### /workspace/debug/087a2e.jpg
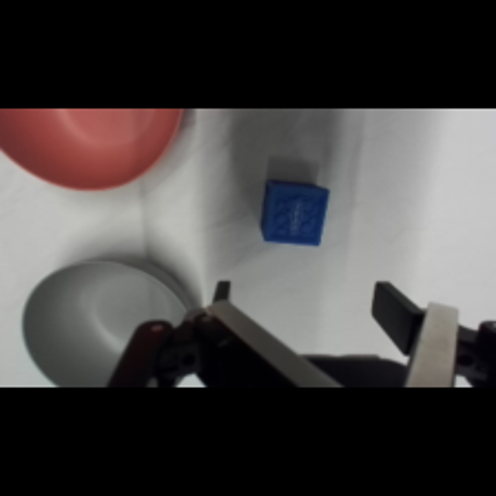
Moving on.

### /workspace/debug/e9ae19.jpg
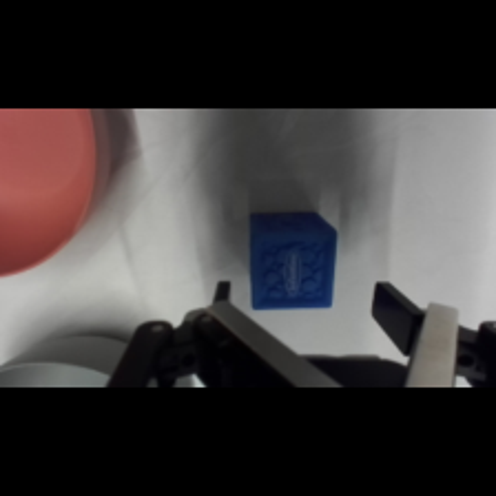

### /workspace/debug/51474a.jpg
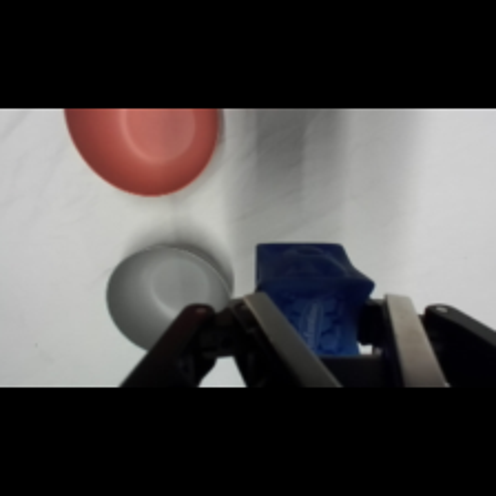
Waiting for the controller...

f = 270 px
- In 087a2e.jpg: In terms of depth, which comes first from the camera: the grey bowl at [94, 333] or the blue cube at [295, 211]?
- the blue cube
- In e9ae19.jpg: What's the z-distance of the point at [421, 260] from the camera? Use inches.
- roughly 8.4 inches
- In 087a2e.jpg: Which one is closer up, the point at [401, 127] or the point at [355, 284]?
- the point at [401, 127]
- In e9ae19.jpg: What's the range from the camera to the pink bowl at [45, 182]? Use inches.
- roughly 7.8 inches
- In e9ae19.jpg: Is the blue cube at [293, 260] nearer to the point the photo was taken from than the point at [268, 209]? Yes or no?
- yes
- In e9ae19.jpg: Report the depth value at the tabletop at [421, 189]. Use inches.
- roughly 7.8 inches
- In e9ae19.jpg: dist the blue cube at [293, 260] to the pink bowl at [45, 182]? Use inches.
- roughly 7.5 inches
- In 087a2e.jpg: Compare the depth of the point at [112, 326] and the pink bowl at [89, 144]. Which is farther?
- the point at [112, 326]
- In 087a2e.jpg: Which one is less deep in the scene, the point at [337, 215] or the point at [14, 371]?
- the point at [337, 215]
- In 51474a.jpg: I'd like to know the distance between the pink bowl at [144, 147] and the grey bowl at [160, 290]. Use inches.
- roughly 8.4 inches
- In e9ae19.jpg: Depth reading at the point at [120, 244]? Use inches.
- roughly 8.4 inches
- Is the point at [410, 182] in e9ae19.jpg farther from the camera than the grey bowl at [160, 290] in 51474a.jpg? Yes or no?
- no
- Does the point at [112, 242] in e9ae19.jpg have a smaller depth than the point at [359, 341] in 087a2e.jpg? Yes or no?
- yes
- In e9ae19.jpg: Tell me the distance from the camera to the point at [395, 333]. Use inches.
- roughly 5.0 inches
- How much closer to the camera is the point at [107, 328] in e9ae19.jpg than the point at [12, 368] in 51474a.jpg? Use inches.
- 9.6 inches
